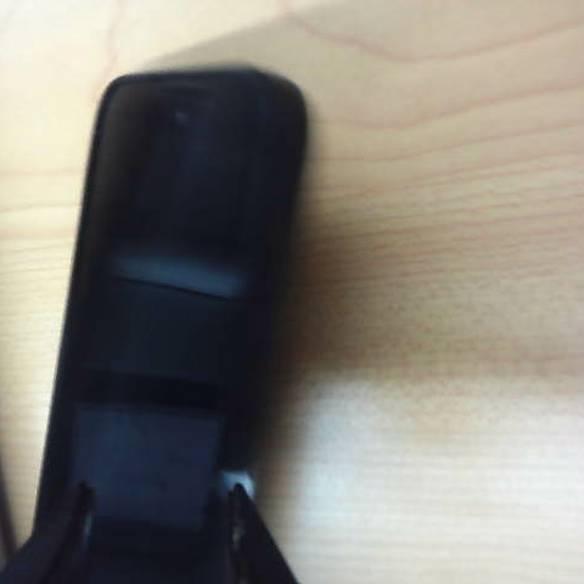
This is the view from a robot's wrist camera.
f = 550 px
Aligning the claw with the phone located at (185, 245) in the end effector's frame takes 0.1 cm right and 2.2 cm up.
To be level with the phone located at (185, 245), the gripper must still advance 5.6 cm.
